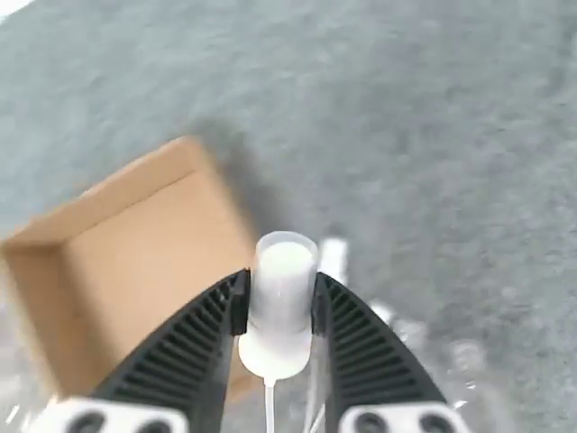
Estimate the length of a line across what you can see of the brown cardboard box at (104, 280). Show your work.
Real span ≈ 16.1 cm
Edges: (24, 328), (234, 204)
Span in pixels = √((234 − 24)² + (328 − 204)²) = 244 px
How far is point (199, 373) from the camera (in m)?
0.09
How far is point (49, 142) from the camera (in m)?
0.33
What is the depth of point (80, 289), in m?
0.31
